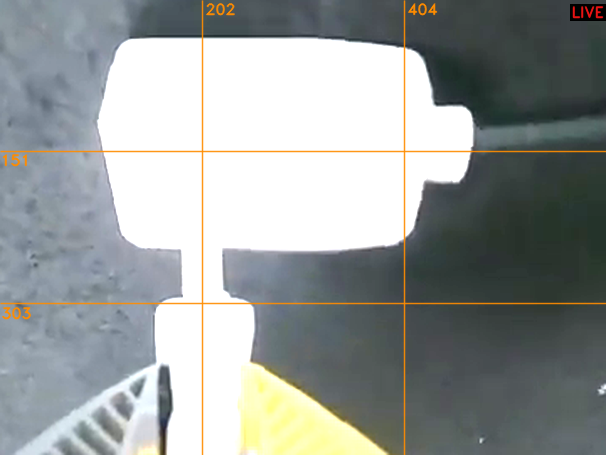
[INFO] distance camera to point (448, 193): 14.9 centimetres
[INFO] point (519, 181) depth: 14.8 centimetres
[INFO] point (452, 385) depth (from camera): 18.4 centimetres
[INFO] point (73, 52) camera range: 12.9 centimetres
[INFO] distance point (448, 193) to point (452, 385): 5.7 centimetres
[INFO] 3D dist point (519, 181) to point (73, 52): 8.3 centimetres
